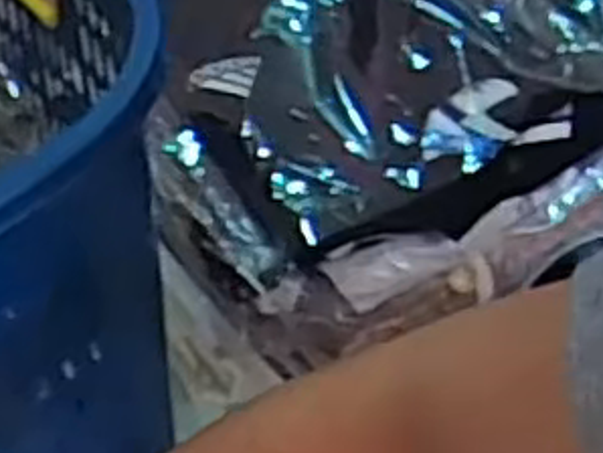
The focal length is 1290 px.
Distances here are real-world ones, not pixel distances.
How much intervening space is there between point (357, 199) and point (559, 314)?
0.29 meters

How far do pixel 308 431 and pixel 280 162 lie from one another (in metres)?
0.32

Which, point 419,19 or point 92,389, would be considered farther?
point 419,19

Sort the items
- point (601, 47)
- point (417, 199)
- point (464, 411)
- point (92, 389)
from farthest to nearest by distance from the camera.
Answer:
point (601, 47)
point (417, 199)
point (92, 389)
point (464, 411)

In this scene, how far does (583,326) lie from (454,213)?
1.280ft

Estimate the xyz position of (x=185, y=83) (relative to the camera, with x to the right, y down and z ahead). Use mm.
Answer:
(-72, -89, 811)

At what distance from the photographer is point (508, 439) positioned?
1.436 ft

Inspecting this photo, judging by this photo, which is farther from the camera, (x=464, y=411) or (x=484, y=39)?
(x=484, y=39)

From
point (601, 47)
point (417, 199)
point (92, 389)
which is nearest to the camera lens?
point (92, 389)

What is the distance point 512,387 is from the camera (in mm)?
438

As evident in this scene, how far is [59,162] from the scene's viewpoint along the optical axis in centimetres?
51.0

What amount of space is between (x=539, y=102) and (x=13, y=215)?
0.37 meters

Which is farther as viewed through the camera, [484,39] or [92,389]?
[484,39]

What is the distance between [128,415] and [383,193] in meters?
0.18

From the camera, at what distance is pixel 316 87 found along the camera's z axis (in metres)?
0.79

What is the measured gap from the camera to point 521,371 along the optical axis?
1.435 feet

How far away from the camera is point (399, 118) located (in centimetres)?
78.9

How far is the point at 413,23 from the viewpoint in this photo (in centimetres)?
82.9

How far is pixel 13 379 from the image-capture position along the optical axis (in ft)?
1.95

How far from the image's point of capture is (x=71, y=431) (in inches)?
25.41

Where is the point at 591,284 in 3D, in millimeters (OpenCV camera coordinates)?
(81, 16, 356)

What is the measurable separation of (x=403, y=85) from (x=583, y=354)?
45.5cm

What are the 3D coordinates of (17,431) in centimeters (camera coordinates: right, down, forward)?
(-13.2, 9.6, 61.6)
